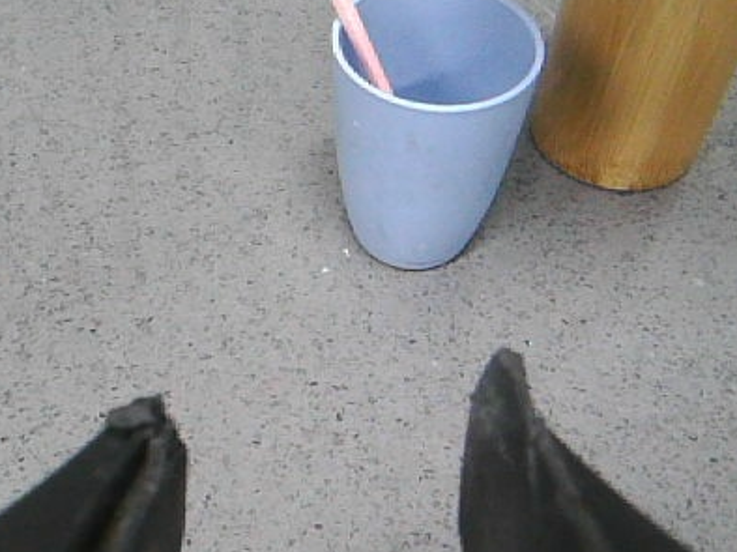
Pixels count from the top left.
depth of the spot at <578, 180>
44.3 cm
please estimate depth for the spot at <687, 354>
38.3 cm
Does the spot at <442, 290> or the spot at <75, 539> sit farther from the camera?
the spot at <442, 290>
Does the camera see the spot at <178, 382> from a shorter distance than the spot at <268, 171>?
yes
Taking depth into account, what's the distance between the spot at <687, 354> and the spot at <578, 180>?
10.3 cm
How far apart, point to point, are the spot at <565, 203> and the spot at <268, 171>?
14.2 cm
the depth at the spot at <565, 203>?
43.3 cm
